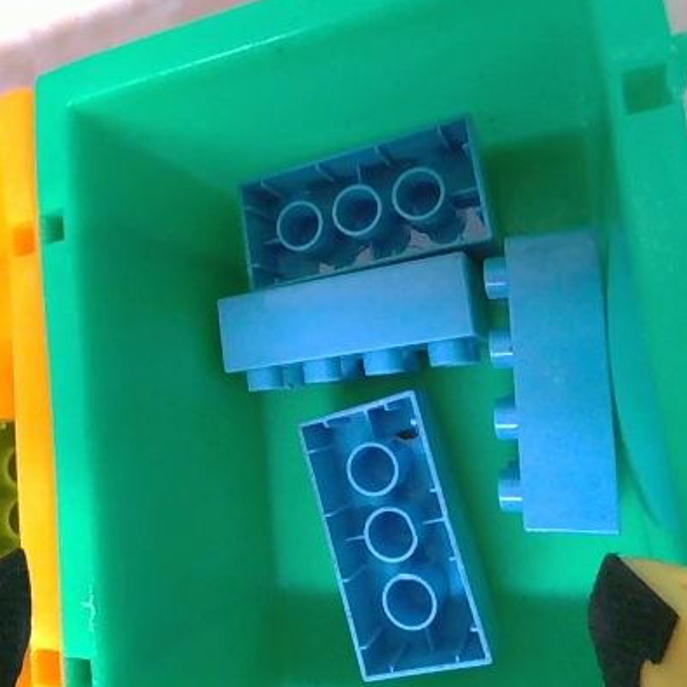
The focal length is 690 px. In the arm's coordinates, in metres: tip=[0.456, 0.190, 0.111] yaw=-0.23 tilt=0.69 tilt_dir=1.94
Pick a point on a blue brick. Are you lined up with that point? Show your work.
Blue brick: pixel (416, 604)
Where the gripper would land if lowered vertically: (441, 513)
Error right in the picture ≈ -0.006 m
Error up in the picture ≈ -0.022 m
Picture right, in the arm's axes = (cos(yaw), sin(yaw)) = (cos(-0.23), sin(-0.23)) = (0.974, -0.228)
Picture up, in the arm's axes = (-sin(yaw), cos(yaw)) = (0.228, 0.974)
Move = error right * picture right + error up * picture up = -0.006 * (0.974, -0.228) + (-0.022) * (0.228, 0.974) = (-0.011, -0.020) m
Goal = tip + move = (0.456, 0.190) + (-0.011, -0.020) = (0.445, 0.170) m
Distance to move = sqrt((-0.011)^2 + (-0.020)^2) = 0.023 m
Lined up (within 0.02 m)? 0.023 >= 0.02, so no
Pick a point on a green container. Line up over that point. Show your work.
Green container: pixel (524, 23)
Where the gripper would land if lowered vertically: (441, 513)
Error right in the picture ≈ 0.028 m
Error up in the picture ≈ 0.095 m
Picture right, in the arm's axes = (cos(yaw), sin(yaw)) = (cos(-0.23), sin(-0.23)) = (0.974, -0.228)
Picture up, in the arm's axes = (-sin(yaw), cos(yaw)) = (0.228, 0.974)
Move = error right * picture right + error up * picture up = 0.028 * (0.974, -0.228) + 0.095 * (0.228, 0.974) = (0.049, 0.086) m
Goal = tip + move = (0.456, 0.190) + (0.049, 0.086) = (0.505, 0.276) m
Distance to move = sqrt(0.049^2 + 0.086^2) = 0.099 m
Lined up before moving (within 0.02 m)? 0.099 >= 0.02, so no
